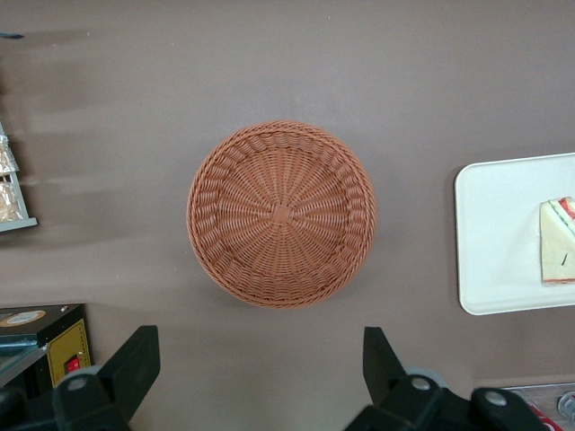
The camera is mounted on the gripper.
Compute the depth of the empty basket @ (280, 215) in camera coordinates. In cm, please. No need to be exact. I'd say 58 cm.
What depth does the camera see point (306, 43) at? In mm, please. Close to 556 mm.
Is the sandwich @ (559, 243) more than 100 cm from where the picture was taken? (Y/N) N.
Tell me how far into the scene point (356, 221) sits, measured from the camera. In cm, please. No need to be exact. It's roughly 56 cm from the lens.
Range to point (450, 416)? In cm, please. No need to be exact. I'd say 10 cm.
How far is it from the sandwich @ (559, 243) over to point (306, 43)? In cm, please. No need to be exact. The distance is about 55 cm.
